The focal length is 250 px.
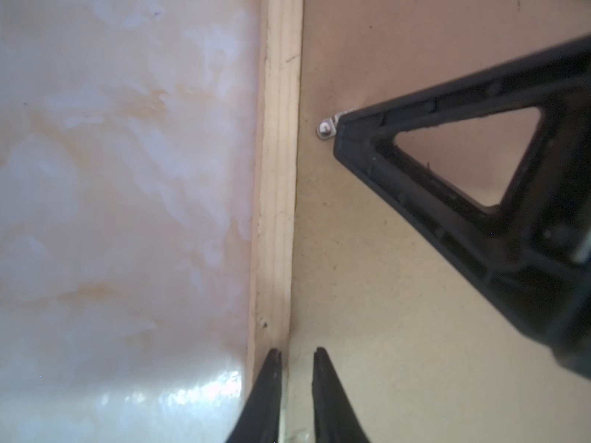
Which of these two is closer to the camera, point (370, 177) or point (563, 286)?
point (563, 286)

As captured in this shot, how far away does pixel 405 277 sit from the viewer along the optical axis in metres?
0.130

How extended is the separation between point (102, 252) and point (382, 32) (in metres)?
0.152

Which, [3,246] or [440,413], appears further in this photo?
[440,413]

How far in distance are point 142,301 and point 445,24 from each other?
190mm

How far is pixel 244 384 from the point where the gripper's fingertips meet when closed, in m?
0.037

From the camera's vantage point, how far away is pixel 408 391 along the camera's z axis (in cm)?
13.4

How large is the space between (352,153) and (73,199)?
0.107 metres

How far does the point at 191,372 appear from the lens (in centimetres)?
10.8

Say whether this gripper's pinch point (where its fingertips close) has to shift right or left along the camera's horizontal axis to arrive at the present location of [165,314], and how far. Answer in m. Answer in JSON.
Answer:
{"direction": "left", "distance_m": 0.055}

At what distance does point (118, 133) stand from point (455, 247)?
0.126 meters

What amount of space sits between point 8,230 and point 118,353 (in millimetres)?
58

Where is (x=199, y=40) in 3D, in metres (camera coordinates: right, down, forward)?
(-0.041, -0.073, 0.106)

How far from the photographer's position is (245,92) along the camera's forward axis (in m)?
0.112

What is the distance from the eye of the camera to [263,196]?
99mm

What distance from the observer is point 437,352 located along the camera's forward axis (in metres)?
0.136

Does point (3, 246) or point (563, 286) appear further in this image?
point (3, 246)

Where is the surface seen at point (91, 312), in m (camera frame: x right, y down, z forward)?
(-0.080, 0.034, 0.098)

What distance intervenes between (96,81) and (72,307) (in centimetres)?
8.2

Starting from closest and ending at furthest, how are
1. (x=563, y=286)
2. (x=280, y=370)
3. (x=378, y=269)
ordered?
(x=563, y=286) → (x=280, y=370) → (x=378, y=269)

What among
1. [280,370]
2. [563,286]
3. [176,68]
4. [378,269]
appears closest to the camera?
[563,286]

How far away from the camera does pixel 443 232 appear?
74mm

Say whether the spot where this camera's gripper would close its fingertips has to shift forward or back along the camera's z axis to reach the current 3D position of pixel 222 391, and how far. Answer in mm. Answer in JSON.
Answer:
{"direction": "forward", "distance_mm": 18}

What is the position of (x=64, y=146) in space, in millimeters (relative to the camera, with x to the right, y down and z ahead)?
(-87, -27, 94)

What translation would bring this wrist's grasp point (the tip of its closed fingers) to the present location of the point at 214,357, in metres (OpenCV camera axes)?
(-0.036, 0.006, 0.017)

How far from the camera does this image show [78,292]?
9.6 cm

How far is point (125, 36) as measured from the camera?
3.88 inches
